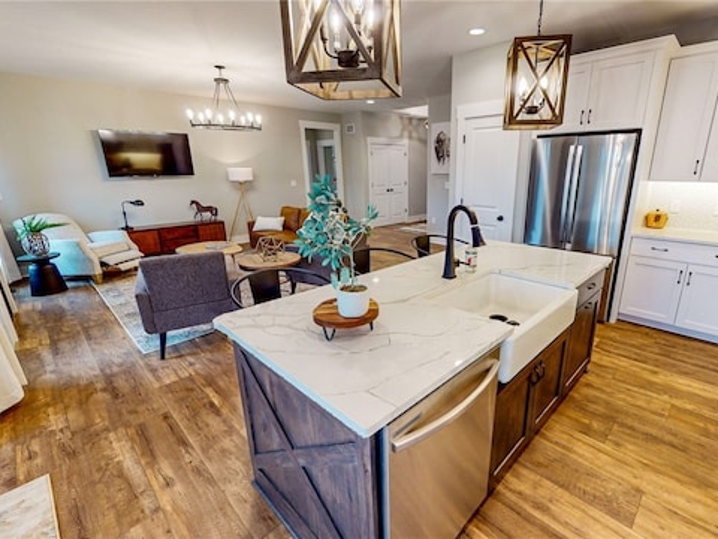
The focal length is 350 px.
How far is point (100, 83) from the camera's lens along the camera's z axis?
5664mm

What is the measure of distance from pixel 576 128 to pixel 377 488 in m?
3.37

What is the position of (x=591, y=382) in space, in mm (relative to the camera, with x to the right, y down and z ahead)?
(1651, 796, 2265)

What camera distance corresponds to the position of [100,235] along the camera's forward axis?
5578 mm

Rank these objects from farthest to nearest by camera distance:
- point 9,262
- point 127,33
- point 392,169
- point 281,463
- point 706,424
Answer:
point 392,169 → point 9,262 → point 127,33 → point 706,424 → point 281,463

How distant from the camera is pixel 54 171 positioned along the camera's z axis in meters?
5.59

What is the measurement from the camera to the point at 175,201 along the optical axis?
663 cm

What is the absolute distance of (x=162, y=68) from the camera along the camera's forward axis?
186 inches

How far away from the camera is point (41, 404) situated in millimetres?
2565

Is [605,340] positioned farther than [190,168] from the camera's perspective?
No

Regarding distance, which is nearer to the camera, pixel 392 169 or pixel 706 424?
pixel 706 424

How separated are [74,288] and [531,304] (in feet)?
17.9

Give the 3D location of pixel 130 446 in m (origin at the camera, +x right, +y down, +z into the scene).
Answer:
(-1.21, 0.97, 2.11)

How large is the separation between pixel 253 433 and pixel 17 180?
5829 millimetres

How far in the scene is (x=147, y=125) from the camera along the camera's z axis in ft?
20.2

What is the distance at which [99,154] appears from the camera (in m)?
5.88

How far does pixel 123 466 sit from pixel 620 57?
14.5ft

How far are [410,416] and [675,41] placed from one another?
143 inches

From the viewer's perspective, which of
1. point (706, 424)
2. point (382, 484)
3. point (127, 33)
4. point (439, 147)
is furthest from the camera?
point (439, 147)

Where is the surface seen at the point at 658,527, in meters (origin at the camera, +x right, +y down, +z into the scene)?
(1.27, 1.09, 1.31)

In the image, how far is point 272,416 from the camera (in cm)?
136

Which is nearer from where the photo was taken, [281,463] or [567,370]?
[281,463]

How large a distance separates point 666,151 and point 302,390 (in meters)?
3.52
